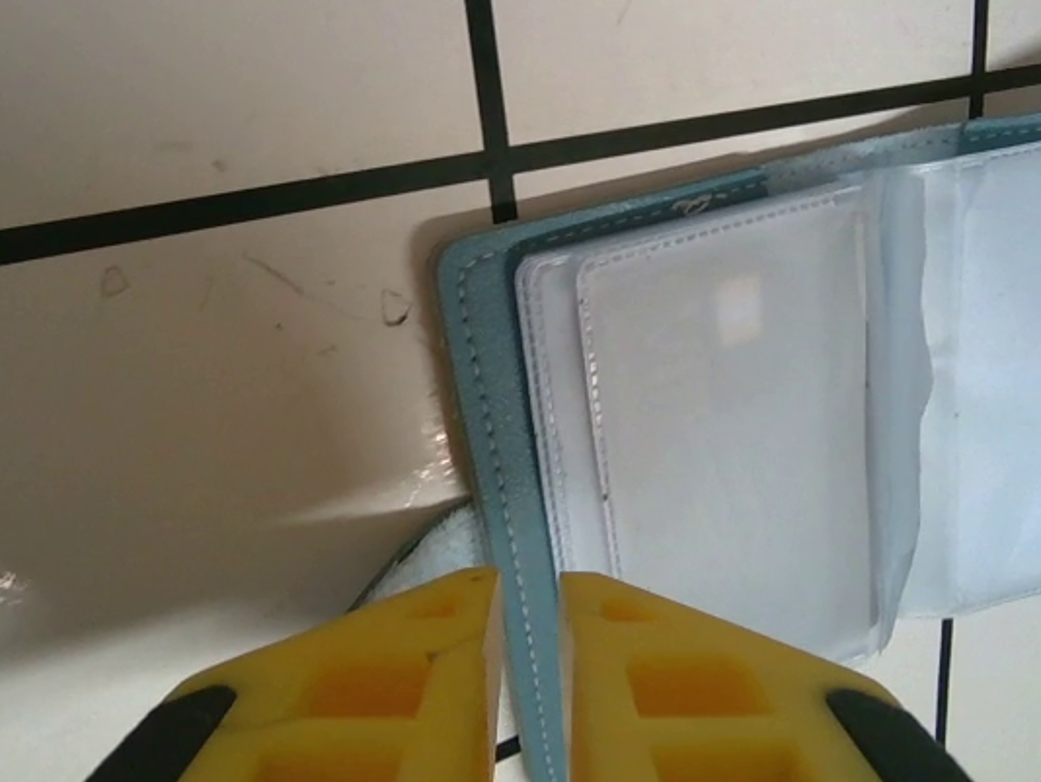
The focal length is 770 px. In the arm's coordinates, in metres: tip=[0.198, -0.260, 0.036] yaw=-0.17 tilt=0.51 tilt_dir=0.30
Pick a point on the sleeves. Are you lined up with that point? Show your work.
Sleeves: pixel (737, 400)
Spot straight below the gripper: (450, 515)
Offset right in the image ≈ 0.046 m
Offset up in the image ≈ 0.014 m
Image right, in the arm's axes = (cos(yaw), sin(yaw)) = (cos(-0.17), sin(-0.17)) = (0.986, -0.169)
Image up, in the arm's axes = (-sin(yaw), cos(yaw)) = (0.169, 0.986)
Move = offset right × image right + offset up × image up = 0.046 × (0.986, -0.169) + 0.014 × (0.169, 0.986) = (0.048, 0.006) m
Target = tip + move = (0.198, -0.260) + (0.048, 0.006) = (0.246, -0.254) m
Distance to move = √(0.048² + 0.006²) = 0.048 m
Lined up (within 0.02 m)? 0.048 ≥ 0.02, so no
